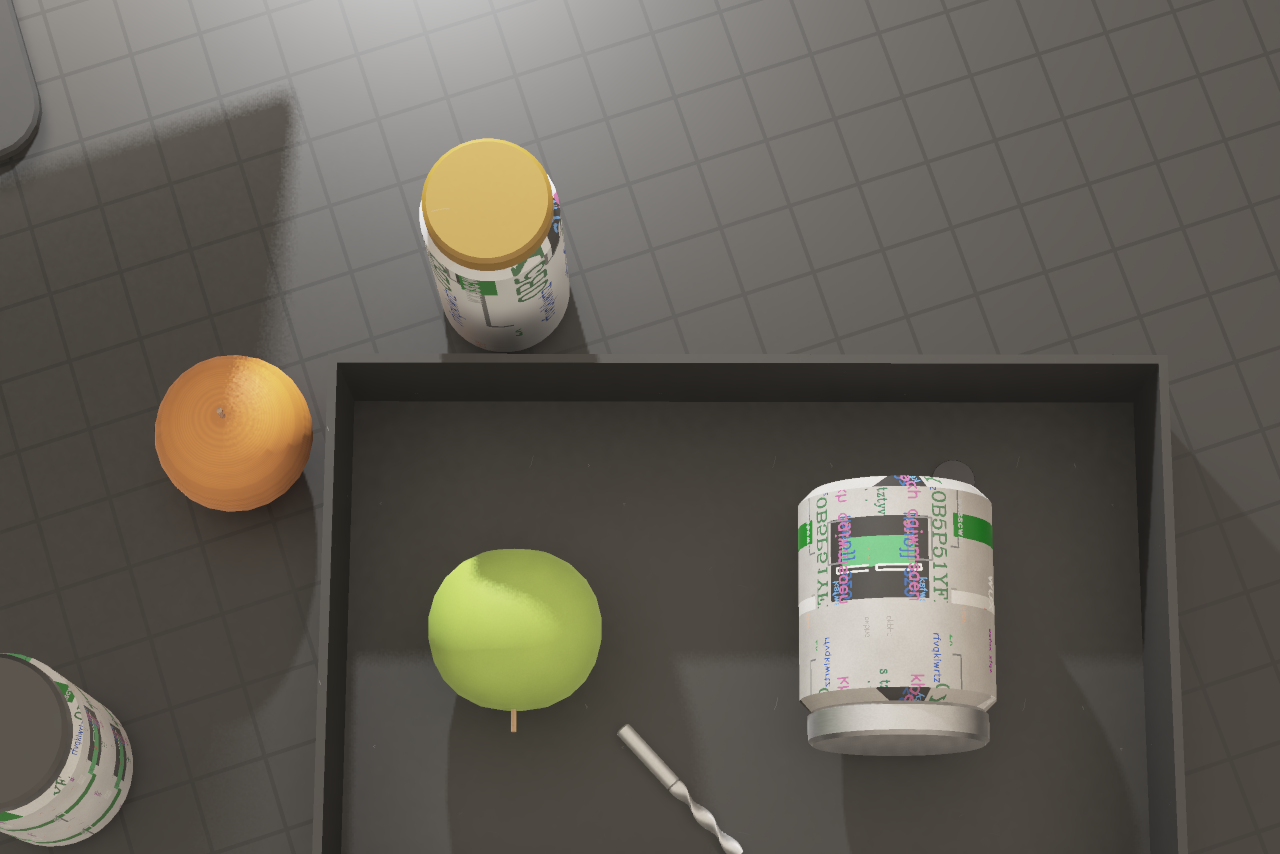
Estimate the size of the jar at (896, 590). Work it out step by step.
True size ≈ 12.8 cm
Edge pixels: (896, 476), (898, 755)
Size in the image = √((898 − 896)² + (755 − 476)²) = 279 px
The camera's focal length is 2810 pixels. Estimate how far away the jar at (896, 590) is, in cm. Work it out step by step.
Distance from the camera = focal length × true size / size in the image = 2810 × 12.8 / 279 = 128.9 cm
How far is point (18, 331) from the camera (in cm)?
135.8
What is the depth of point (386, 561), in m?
1.327
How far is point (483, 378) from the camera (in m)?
1.302
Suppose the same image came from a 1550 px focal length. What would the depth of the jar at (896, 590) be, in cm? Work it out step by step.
Distance from the camera = focal length × true size / size in the image = 1550 × 12.8 / 279 = 71.1 cm
